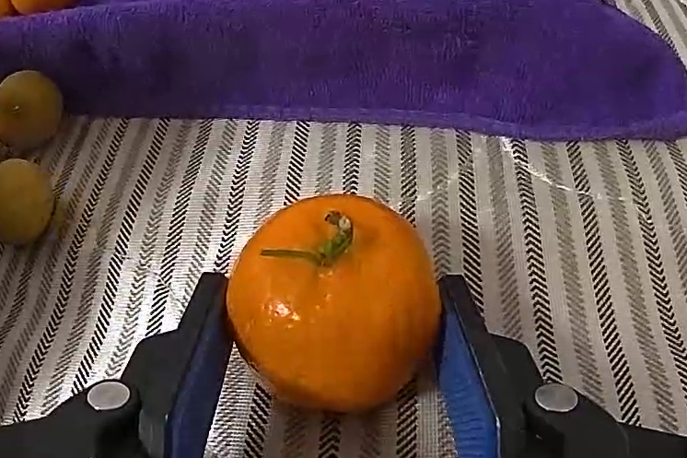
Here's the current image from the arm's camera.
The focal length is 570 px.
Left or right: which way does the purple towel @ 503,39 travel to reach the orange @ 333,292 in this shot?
left

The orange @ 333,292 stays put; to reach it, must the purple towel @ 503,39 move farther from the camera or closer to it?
closer

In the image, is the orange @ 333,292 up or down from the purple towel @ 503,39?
down

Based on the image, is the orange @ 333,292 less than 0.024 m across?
no

